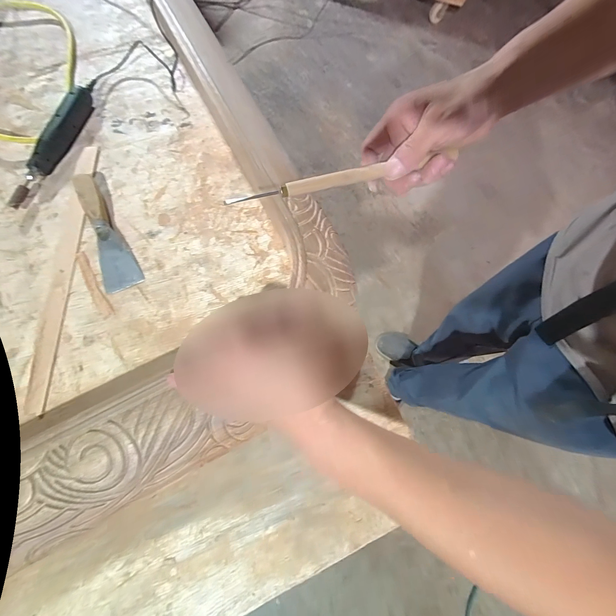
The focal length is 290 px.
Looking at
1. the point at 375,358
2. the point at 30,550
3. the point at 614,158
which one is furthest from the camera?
the point at 614,158

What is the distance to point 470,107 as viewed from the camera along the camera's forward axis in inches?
9.52

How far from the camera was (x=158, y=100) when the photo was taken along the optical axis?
0.446 meters

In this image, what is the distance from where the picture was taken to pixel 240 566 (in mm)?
282

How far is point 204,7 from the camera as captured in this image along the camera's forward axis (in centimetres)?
187.8

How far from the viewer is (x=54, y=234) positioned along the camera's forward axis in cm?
37.4

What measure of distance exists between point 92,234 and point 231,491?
35.6 centimetres

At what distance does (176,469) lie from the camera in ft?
0.932

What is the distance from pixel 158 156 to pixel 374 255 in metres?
1.030

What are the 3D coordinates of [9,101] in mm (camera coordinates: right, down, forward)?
(-455, -314, 441)

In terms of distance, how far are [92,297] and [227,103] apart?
0.304 meters

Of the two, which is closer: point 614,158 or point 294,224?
point 294,224

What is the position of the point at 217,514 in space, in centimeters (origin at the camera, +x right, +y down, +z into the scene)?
(-9.1, 20.9, 29.3)

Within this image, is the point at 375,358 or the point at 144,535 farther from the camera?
the point at 375,358

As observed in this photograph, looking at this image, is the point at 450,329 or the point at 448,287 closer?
the point at 450,329

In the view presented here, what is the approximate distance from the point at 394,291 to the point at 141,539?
1.194 meters

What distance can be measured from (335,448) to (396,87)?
2.247 meters

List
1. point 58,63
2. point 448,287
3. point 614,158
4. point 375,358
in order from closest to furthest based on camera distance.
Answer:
point 58,63, point 375,358, point 448,287, point 614,158

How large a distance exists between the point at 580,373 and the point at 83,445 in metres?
0.619

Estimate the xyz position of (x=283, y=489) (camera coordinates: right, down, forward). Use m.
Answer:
(-0.025, 0.189, 0.301)

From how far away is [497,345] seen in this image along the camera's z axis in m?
0.744

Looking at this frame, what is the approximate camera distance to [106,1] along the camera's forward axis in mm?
514

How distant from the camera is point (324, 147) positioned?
155.1 centimetres
